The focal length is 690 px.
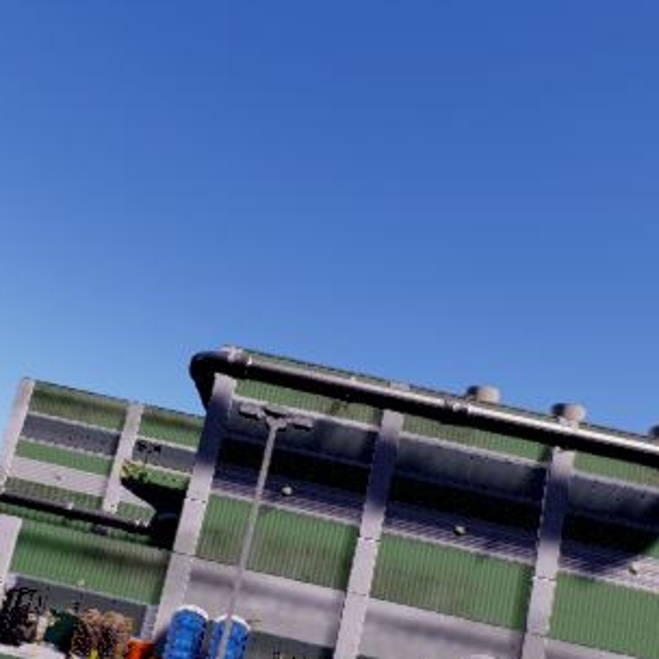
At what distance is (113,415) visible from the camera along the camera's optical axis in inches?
1878

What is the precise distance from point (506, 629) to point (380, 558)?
249 inches

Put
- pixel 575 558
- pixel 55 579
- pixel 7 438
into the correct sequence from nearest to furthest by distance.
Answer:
1. pixel 55 579
2. pixel 575 558
3. pixel 7 438

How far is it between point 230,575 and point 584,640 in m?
15.9

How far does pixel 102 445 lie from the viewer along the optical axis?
4695 centimetres

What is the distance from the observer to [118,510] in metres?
45.2

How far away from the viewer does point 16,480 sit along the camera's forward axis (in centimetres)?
4546

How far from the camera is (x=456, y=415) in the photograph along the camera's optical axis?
31106 millimetres

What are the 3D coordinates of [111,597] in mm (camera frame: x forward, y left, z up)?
(28596, 9705, -11956)

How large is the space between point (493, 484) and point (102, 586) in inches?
723

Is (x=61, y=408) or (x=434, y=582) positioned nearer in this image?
(x=434, y=582)

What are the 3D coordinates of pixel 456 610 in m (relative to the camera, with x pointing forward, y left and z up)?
(29.48, -5.66, -12.59)

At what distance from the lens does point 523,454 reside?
106 feet

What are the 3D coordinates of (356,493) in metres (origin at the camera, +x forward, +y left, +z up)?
(31.12, -1.23, -7.67)

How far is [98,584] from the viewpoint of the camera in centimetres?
2871

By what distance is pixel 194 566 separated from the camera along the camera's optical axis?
1153 inches

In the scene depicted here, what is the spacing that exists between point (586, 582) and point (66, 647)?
75.5 ft

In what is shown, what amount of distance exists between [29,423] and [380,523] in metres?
28.9

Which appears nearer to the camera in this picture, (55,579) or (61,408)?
(55,579)

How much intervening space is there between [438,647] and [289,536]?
8.20 m

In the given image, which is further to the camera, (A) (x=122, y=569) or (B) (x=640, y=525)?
(B) (x=640, y=525)

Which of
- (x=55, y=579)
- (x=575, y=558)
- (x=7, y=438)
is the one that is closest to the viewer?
(x=55, y=579)

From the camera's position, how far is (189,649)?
26.2 m
